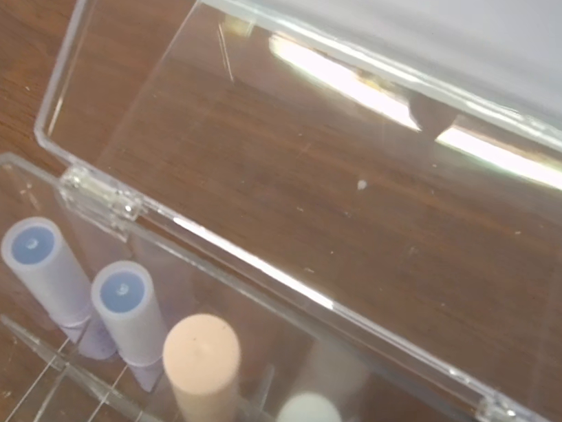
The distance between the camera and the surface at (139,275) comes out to 13.6 centimetres.
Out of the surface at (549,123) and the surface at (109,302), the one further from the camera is the surface at (549,123).
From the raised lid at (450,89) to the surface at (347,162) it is 9.3 centimetres.
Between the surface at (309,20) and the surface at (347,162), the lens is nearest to the surface at (347,162).
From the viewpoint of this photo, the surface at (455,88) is 32.4 centimetres away.
